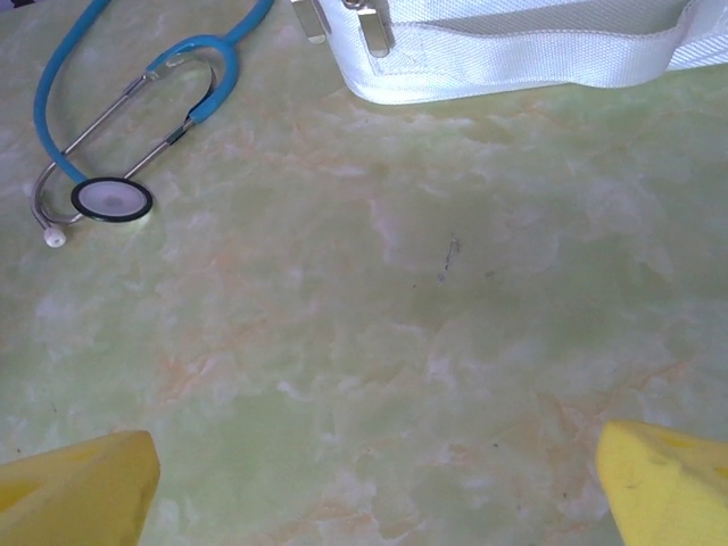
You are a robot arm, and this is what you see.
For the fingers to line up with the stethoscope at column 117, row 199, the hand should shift 16.4 cm to the left.
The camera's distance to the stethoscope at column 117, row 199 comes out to 28.5 cm.
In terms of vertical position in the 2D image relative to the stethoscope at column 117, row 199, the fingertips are further down.
